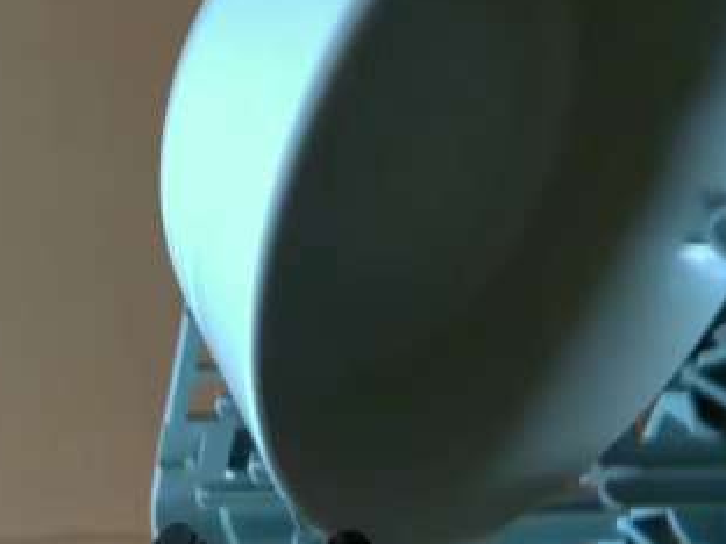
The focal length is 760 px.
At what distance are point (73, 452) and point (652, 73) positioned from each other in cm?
44.0

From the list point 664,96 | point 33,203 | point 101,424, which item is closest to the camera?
point 664,96

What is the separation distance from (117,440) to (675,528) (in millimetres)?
372

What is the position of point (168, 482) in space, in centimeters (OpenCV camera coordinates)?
(-11.1, 12.0, 41.8)

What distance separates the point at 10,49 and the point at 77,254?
123 mm

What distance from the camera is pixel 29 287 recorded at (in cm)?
43.8

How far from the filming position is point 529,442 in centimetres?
15.1

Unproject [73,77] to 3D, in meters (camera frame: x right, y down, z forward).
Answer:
(-0.165, -0.111, 0.415)

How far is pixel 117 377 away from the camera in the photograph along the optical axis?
1.570ft

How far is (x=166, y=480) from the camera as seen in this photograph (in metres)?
0.418

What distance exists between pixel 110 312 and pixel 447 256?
0.357 meters

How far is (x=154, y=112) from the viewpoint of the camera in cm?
44.1

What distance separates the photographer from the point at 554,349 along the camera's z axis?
0.519 ft

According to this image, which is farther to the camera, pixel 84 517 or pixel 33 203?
pixel 84 517

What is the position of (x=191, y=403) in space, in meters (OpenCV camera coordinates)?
(-0.096, 0.074, 0.413)

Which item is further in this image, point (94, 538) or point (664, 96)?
point (94, 538)

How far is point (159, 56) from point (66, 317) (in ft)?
0.553

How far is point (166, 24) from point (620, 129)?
0.339 metres

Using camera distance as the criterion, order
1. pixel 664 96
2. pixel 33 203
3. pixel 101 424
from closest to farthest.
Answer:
pixel 664 96
pixel 33 203
pixel 101 424

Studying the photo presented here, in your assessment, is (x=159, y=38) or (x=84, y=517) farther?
(x=84, y=517)

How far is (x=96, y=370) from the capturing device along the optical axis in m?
0.471

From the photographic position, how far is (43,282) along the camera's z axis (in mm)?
441

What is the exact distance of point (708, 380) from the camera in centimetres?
22.0
